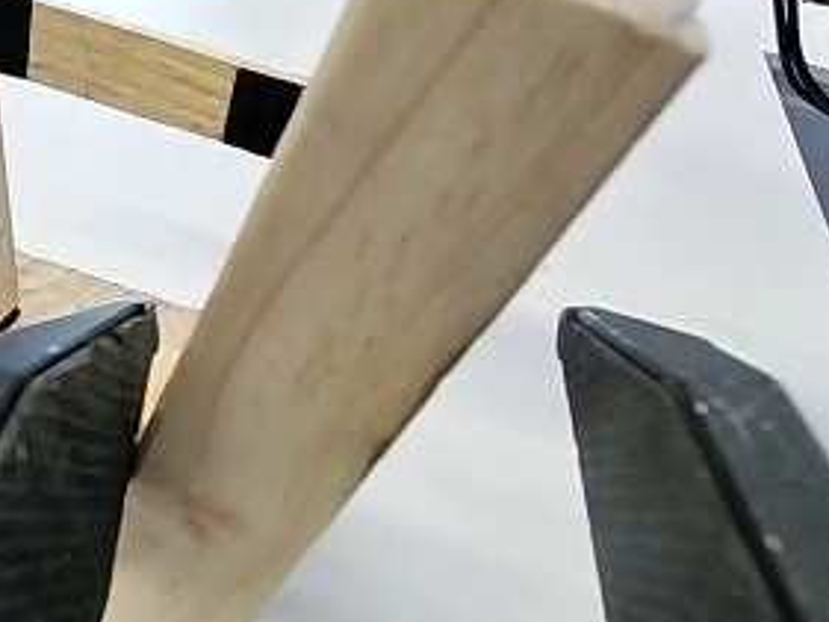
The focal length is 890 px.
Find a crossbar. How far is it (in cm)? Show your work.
Location: (131, 72)
Edges: (94, 102), (121, 27)
Size in the image = sqrt((121 - 94)^2 + (102 - 27)^2) = 80 px
Real size ≈ 2.0 cm
Depth = focal length * real size / size in the image = 890 * 2.0 / 80 = 22.2 cm
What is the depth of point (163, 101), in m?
0.213
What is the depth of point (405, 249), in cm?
7.9
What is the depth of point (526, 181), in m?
0.074
